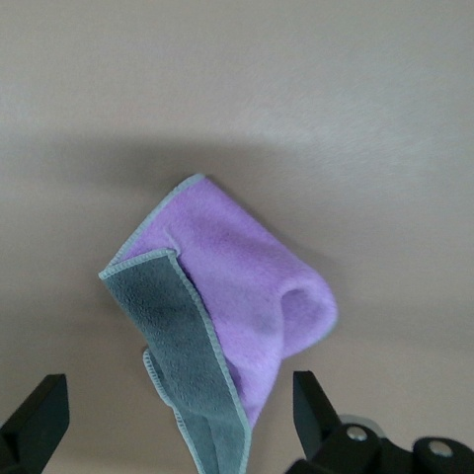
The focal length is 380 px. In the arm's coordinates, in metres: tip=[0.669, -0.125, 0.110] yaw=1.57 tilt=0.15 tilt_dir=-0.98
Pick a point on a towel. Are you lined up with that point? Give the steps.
Towel: pixel (220, 331)
Spot straight below the gripper: (206, 303)
Gap right in the picture: about 0.009 m
Gap up in the picture: about -0.019 m
Picture right, in the arm's axes = (cos(yaw), sin(yaw)) = (cos(1.57), sin(1.57)) = (0.001, 1.000)
Picture up, in the arm's axes = (-sin(yaw), cos(yaw)) = (-1.000, 0.001)
Move = gap right * picture right + gap up * picture up = 0.009 * (0.001, 1.000) + (-0.019) * (-1.000, 0.001) = (0.019, 0.009) m
New position = tip + move = (0.669, -0.125) + (0.019, 0.009) = (0.688, -0.116) m
Length of the move = sqrt(0.019^2 + 0.009^2) = 0.021 m
Lined up (within 0.02 m)? 0.021 >= 0.02, so no
